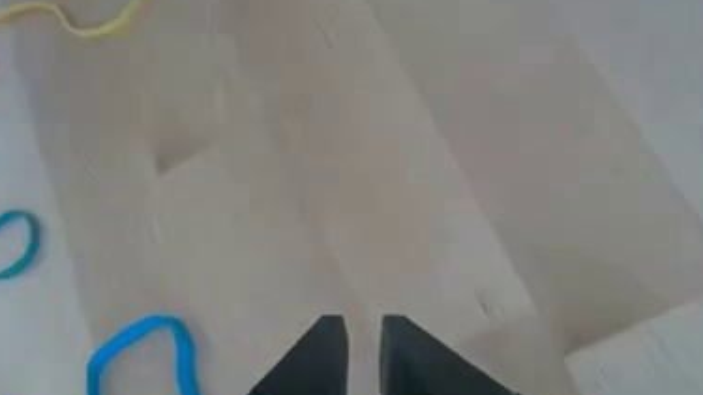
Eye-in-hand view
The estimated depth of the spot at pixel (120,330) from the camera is 0.21 meters.
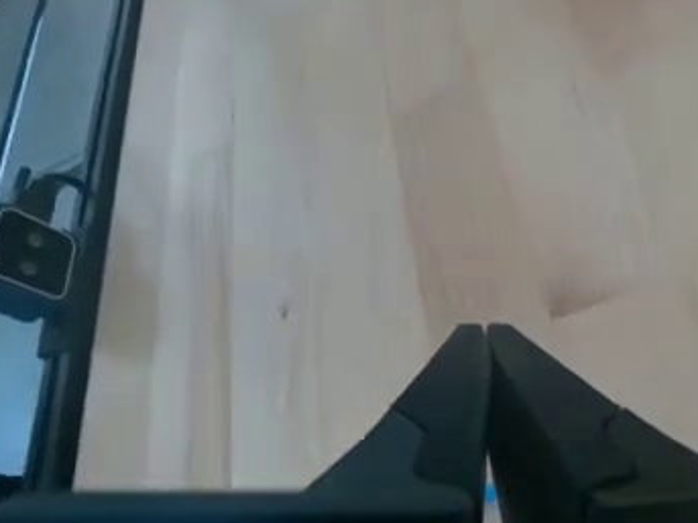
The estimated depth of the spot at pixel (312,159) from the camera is 0.33 meters.
